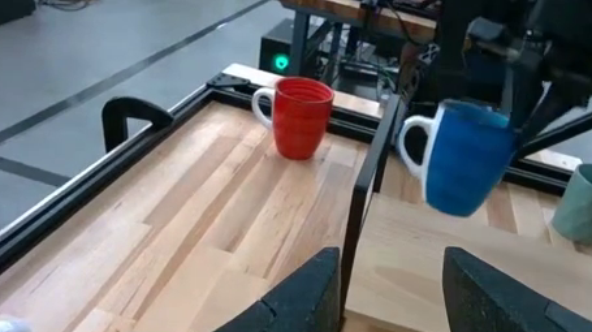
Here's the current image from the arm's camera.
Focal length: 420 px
How much do the fingers need to go left or right to get in line with the blue mug @ x=470, y=143?
a) right by 95 millimeters
b) left by 95 millimeters
a
